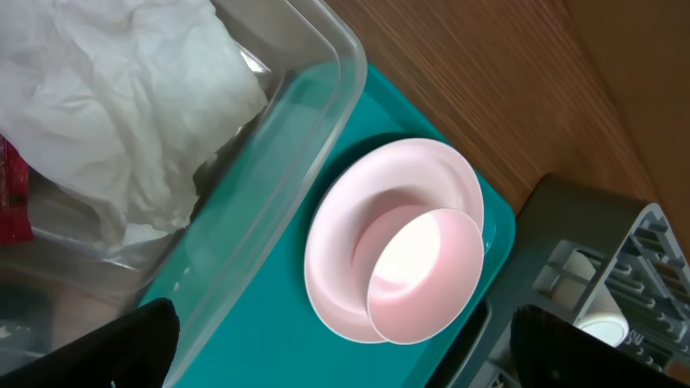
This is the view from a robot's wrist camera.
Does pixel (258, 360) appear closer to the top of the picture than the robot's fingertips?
No.
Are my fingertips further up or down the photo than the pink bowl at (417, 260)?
Down.
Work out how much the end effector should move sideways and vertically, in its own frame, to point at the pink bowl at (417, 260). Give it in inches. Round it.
3 in to the right / 5 in down.
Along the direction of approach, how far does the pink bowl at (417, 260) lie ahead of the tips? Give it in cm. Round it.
21 cm.
